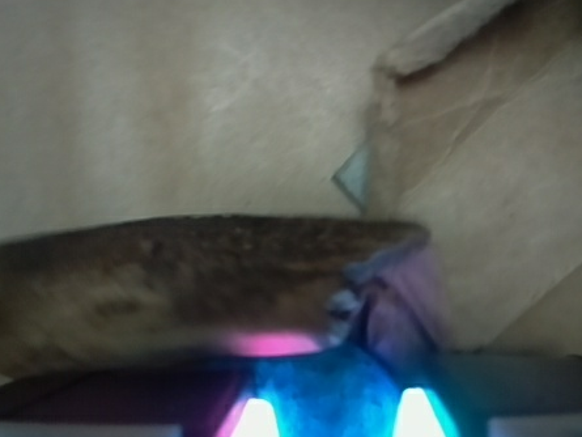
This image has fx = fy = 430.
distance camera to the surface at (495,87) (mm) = 66
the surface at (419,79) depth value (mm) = 66
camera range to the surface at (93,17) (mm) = 70
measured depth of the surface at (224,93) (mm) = 70
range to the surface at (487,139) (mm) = 67
